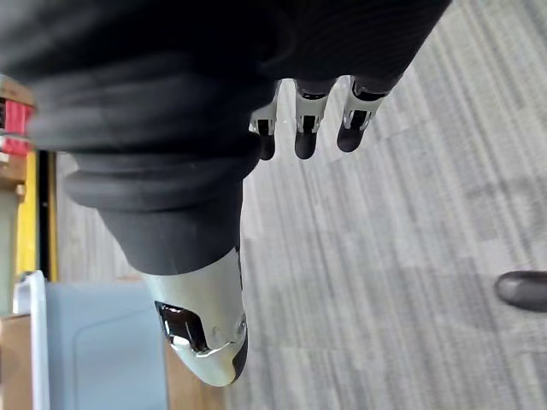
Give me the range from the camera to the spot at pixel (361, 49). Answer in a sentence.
From the lens, the spot at pixel (361, 49) is about 6 cm away.
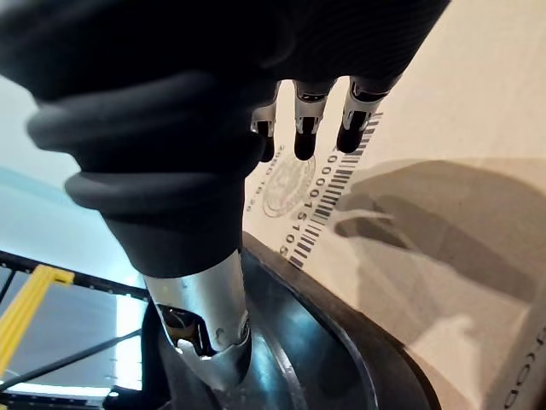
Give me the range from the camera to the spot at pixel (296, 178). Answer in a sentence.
From the lens, the spot at pixel (296, 178) is about 21 cm away.
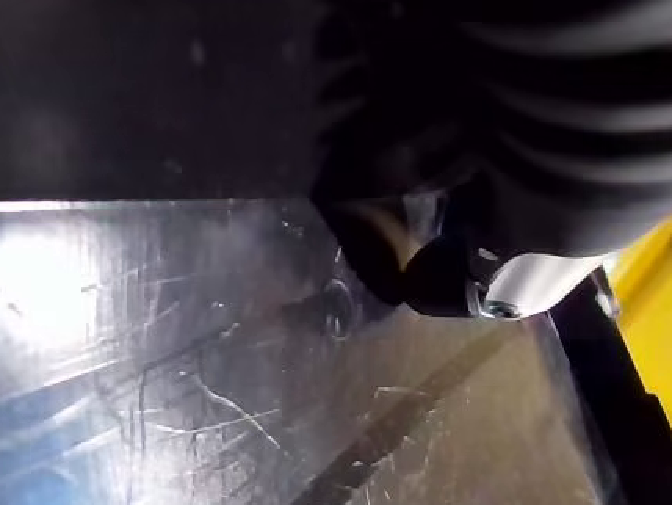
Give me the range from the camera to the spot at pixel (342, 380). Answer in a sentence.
From the lens, the spot at pixel (342, 380) is about 11 cm away.
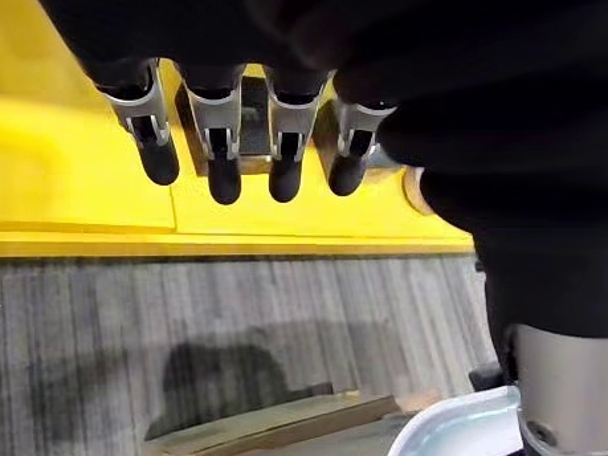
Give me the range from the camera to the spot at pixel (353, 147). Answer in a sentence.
From the lens, the spot at pixel (353, 147) is about 15 cm away.
